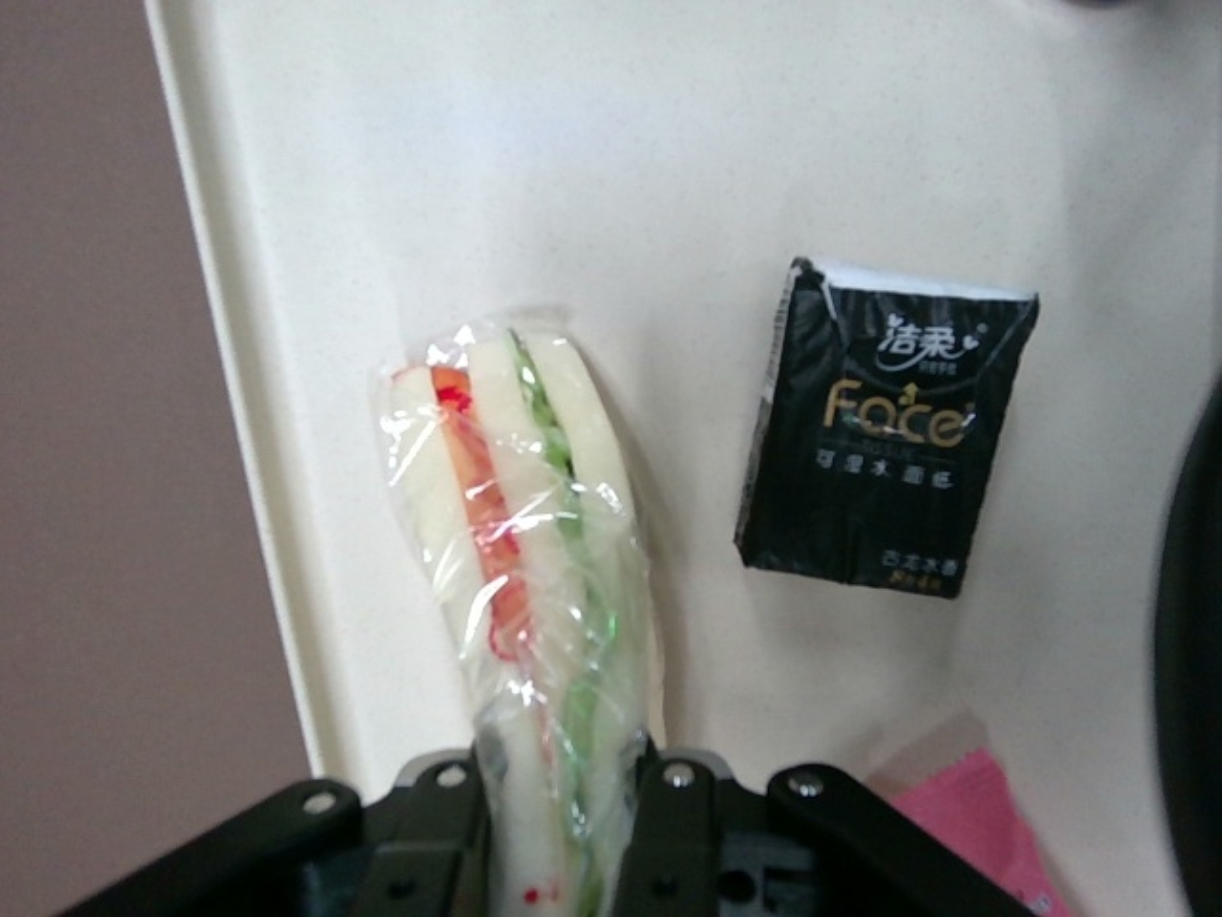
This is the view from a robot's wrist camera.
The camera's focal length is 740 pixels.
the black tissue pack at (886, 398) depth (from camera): 16.0 centimeters
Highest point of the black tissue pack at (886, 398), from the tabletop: 2.9 centimeters
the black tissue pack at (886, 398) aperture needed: 5.1 centimeters
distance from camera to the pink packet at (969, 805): 19.6 centimeters
